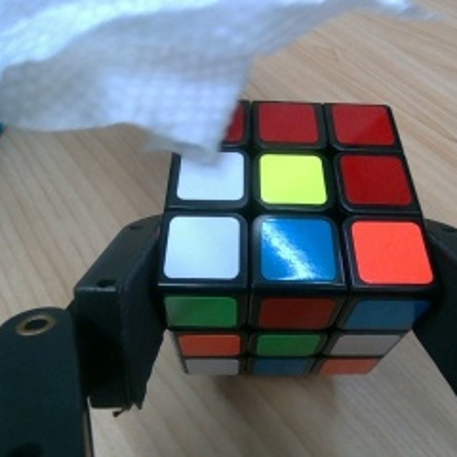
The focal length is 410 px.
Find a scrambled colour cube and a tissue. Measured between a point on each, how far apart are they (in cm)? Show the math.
Scrambled colour cube: at (290, 219), depth ~ 8.0 cm
Tissue: at (157, 65), depth ~ 7.8 cm
Gap in the image plane ~ 3.9 cm
Depth gap = 8.0 - 7.8 = 0.2 cm
Distance = sqrt(gap in the image plane**2 + depth gap**2) = sqrt(3.9**2 + 0.2**2) = 3.9 cm
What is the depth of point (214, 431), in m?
0.130
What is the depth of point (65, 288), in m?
0.157
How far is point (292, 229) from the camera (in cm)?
7.9
